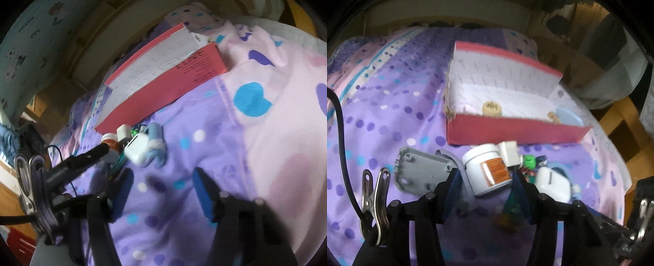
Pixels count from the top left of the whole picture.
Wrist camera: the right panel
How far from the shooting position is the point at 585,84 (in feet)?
1.39

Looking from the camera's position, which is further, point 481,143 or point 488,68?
point 488,68

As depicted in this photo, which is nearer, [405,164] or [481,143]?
[405,164]

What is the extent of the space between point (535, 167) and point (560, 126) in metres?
0.07

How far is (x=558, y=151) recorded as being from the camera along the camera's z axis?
0.18m

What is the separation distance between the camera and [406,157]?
0.10 m

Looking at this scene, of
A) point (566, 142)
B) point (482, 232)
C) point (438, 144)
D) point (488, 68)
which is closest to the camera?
point (482, 232)

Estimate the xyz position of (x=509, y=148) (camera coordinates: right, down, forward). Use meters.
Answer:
(0.028, 0.010, 0.142)

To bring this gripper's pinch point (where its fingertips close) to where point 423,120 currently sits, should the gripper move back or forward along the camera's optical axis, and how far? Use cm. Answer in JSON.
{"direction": "forward", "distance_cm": 3.1}

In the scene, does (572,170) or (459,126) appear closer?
(459,126)

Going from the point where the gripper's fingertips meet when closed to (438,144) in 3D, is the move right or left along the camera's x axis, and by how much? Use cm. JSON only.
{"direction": "left", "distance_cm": 5.4}

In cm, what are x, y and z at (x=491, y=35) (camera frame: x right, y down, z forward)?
(3.7, -60.8, 53.8)

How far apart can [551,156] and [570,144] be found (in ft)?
0.22

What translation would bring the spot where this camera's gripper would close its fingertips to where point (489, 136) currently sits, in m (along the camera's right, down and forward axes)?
(0.004, -0.038, 0.008)

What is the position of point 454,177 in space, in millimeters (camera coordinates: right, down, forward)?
(-25, 30, 96)

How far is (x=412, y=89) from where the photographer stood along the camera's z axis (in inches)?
7.12

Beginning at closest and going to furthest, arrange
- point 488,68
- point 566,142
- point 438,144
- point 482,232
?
point 482,232, point 438,144, point 566,142, point 488,68

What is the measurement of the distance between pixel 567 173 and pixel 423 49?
51.4 cm

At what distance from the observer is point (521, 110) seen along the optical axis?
0.23 m

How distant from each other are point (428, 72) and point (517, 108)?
21.2 cm

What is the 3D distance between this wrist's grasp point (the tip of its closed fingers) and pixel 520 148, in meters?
0.07

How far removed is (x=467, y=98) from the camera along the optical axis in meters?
0.21

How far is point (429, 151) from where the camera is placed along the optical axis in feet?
0.43

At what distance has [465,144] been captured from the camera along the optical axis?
0.14 m

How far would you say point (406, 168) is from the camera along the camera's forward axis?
9.7cm

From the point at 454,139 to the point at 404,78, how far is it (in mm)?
198

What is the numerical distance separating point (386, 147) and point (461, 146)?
0.09 m
